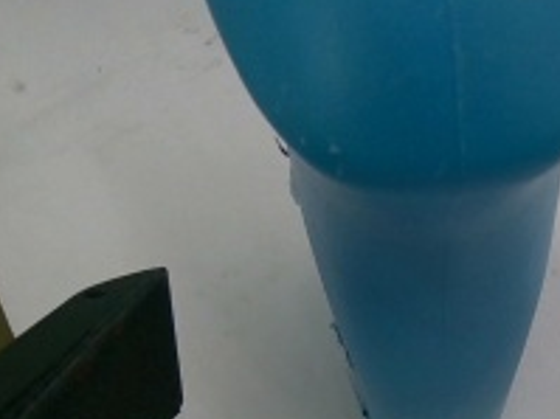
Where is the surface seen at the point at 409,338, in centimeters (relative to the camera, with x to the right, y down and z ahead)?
(2.2, 2.2, 10.1)

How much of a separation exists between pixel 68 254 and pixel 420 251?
0.196m

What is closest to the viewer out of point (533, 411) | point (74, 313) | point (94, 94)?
point (74, 313)

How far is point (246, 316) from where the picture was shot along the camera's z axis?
0.712 feet

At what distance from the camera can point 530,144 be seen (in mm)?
58

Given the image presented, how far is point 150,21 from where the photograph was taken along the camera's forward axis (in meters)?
0.316

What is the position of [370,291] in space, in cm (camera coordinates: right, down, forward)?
(1.4, 1.2, 9.2)

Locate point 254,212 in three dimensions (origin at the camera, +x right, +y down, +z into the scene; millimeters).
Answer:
(-8, 1, 241)

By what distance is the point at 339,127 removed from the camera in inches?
2.40

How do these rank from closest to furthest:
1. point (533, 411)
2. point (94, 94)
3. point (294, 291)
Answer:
point (533, 411), point (294, 291), point (94, 94)

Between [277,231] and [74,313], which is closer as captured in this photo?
[74,313]

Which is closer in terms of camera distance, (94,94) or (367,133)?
(367,133)

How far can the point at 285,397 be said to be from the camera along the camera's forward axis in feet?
0.647

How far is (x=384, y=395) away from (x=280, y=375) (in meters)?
0.074

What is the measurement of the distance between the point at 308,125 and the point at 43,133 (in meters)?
0.248

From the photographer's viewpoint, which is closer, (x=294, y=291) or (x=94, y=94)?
(x=294, y=291)

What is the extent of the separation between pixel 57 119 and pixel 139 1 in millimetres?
78

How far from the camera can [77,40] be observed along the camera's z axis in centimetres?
31.8

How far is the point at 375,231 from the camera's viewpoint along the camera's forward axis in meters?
0.076

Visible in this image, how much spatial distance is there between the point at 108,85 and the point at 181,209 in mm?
81

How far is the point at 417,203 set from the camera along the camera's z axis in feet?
0.214

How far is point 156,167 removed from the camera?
264 millimetres

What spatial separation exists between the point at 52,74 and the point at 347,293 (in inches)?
9.79
